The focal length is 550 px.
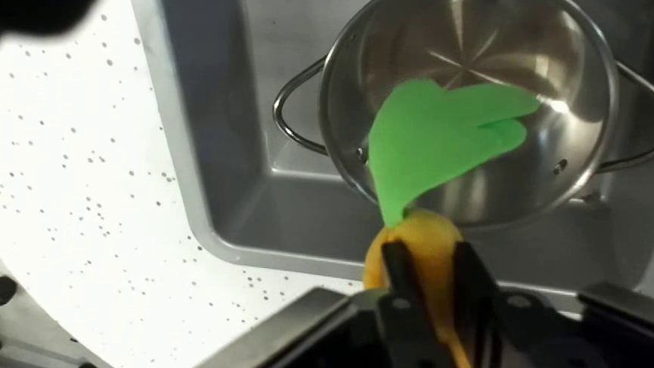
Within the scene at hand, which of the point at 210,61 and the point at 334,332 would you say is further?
the point at 210,61

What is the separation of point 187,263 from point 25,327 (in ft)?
4.991

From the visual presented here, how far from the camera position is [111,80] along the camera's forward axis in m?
0.302

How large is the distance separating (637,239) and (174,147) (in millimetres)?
239

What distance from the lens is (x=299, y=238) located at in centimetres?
33.0

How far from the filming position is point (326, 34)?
11.93 inches

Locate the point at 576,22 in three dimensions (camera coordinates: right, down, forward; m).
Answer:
(0.092, -0.060, 0.207)

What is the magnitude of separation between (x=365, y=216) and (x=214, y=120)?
4.08 inches

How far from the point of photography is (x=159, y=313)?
0.399 meters

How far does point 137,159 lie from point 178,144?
1.38 inches

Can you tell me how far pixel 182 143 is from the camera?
0.306 metres

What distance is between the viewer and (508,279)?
279 mm

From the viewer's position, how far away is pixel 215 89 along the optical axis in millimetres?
318

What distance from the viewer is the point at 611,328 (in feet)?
0.369

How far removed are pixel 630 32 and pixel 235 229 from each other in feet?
0.762

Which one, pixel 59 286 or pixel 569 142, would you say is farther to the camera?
pixel 59 286

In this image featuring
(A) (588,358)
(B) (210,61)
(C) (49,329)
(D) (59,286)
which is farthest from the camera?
(C) (49,329)

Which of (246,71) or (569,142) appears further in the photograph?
(246,71)

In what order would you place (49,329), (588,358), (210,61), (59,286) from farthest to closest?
1. (49,329)
2. (59,286)
3. (210,61)
4. (588,358)

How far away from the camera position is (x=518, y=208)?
0.816 ft

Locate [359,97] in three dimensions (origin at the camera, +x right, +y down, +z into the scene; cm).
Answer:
(1.5, -3.9, 25.3)

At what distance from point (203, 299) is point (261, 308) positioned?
0.043m

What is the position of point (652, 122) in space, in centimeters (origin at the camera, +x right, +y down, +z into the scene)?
(13.3, -2.5, 22.6)
